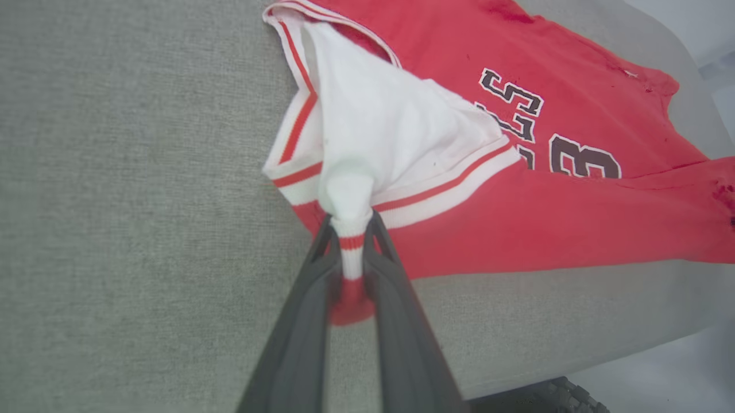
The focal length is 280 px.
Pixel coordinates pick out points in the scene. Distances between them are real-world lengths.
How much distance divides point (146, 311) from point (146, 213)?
48mm

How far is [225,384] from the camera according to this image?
0.139 m

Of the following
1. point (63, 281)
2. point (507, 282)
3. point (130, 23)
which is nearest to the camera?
point (63, 281)

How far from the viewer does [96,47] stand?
152 millimetres

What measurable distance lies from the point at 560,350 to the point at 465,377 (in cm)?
9.1

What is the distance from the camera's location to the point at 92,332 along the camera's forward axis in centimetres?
12.6

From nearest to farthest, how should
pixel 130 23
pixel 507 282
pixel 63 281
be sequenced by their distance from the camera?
pixel 63 281 < pixel 130 23 < pixel 507 282

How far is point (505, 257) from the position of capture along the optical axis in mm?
192

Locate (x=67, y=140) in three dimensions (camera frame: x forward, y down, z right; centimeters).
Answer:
(13.7, -2.8, -15.1)

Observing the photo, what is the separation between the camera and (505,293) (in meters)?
0.207

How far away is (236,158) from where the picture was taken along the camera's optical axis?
0.523ft

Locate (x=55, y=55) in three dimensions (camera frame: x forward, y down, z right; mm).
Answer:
(145, -77, -170)

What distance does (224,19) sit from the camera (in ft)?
0.585

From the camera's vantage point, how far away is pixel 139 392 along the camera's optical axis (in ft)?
0.416

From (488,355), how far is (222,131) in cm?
22.8

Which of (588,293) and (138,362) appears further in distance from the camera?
(588,293)

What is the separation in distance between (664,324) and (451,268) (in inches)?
10.57

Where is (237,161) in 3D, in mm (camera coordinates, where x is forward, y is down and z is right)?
(159, -20, -72)

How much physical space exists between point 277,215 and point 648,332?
356 mm

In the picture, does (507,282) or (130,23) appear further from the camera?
(507,282)

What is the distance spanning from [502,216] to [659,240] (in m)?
0.175

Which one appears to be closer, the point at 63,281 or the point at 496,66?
the point at 63,281

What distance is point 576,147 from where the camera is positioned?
23.2 centimetres
